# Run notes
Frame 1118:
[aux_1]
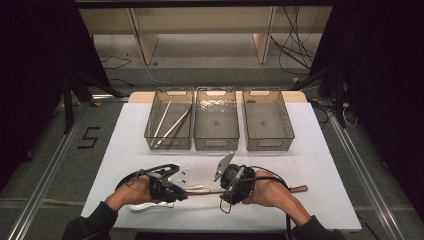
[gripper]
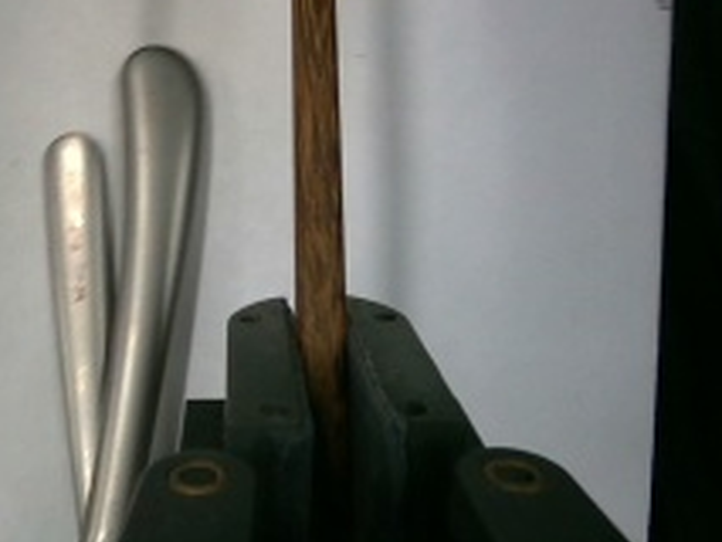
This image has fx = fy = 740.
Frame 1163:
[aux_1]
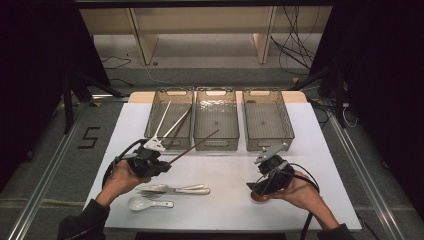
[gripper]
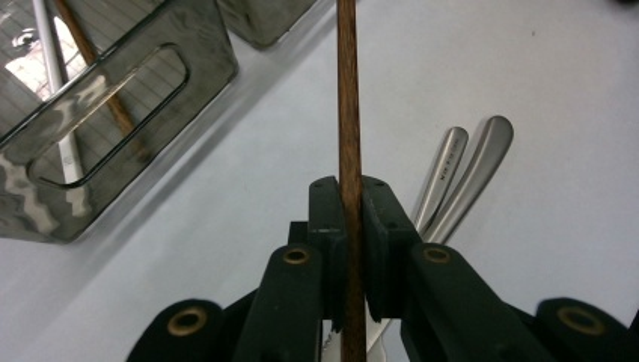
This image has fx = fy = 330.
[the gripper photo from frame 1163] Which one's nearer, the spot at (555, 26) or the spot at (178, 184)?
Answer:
The spot at (178, 184) is nearer the lens.
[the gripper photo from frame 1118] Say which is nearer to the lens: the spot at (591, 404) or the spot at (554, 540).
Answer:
It's the spot at (554, 540).
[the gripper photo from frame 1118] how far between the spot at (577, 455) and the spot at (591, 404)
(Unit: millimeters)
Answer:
~11 mm
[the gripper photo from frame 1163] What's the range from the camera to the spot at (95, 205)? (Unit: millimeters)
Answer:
I'd say 178 mm.
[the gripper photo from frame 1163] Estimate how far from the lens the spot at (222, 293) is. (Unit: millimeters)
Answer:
The camera is 176 mm from the spot at (222, 293).
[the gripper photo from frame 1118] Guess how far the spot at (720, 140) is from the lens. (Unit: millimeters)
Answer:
Close to 203 mm.
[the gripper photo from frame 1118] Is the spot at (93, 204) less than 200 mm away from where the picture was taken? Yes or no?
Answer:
Yes.
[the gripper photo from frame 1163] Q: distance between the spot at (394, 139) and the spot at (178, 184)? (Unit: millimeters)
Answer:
Roughly 133 mm.
